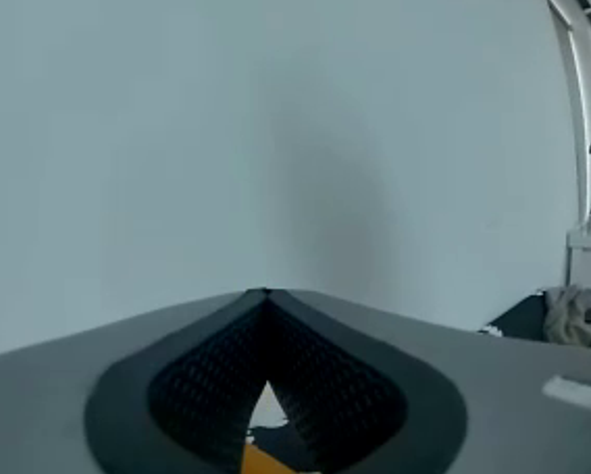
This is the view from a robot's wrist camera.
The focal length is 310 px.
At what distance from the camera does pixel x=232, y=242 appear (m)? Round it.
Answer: 0.45 metres.
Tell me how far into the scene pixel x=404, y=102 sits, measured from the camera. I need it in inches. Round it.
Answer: That's 24 inches.
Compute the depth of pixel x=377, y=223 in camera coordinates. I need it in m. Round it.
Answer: The camera is 0.60 metres from pixel x=377, y=223.
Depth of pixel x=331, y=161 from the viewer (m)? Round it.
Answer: 0.52 metres, roughly.
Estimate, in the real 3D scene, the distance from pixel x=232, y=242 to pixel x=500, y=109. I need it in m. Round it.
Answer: I get 0.94 metres.
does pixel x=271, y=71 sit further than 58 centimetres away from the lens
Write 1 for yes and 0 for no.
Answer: 0
